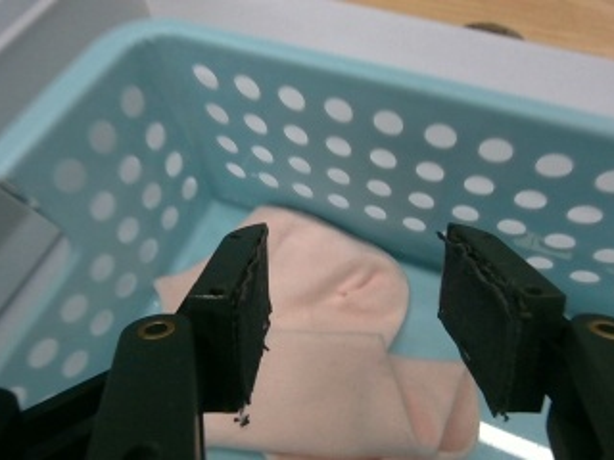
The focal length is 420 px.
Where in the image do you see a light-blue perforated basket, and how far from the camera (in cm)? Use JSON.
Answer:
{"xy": [453, 144], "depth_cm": 11.3}

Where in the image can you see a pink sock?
[329, 326]

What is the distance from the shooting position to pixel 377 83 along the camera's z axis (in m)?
0.108

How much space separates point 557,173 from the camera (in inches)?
4.22

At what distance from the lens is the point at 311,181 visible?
155mm

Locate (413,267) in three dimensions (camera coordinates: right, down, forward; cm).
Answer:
(4.3, 1.5, 16.6)

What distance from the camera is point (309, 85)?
0.118 meters

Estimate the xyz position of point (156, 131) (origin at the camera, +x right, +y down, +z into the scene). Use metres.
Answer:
(-0.051, -0.033, 0.142)

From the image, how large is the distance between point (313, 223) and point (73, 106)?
91mm

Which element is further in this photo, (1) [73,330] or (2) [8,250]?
(1) [73,330]

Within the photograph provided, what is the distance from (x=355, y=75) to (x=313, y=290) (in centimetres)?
8.0

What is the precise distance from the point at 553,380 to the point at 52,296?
0.129m

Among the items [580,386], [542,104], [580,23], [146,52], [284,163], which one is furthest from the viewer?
[580,23]

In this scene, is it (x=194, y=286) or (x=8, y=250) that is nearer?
(x=194, y=286)

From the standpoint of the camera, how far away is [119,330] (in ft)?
0.509

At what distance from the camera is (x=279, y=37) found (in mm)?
247

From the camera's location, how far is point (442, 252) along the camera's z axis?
0.157 meters

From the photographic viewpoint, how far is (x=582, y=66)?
21.8 cm

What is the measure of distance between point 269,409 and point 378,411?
36mm
